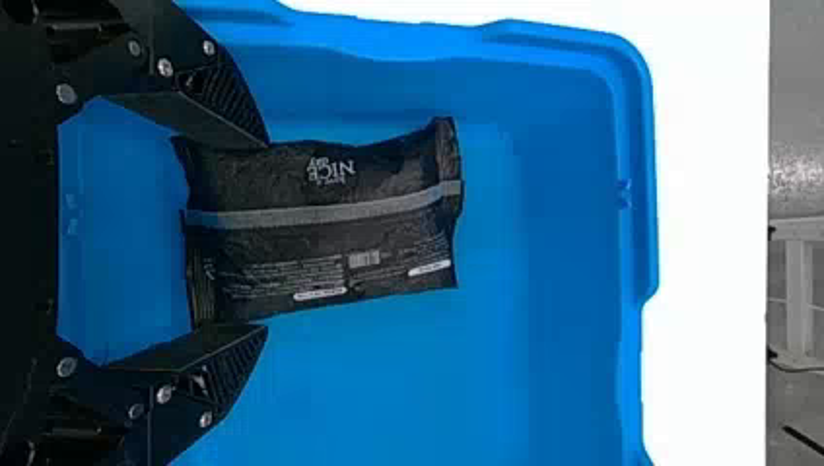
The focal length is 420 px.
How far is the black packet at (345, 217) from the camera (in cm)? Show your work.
Actual size ≈ 13.0 cm
Endpoints: (189, 231), (460, 208)
Apparent size = √((460 − 189)² + (231 − 208)²) = 272 px
Depth = focal length × actual size / apparent size = 420 × 13.0 / 272 = 20.1 cm
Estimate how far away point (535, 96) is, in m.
0.208
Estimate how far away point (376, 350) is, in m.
0.229
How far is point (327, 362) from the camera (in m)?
0.220
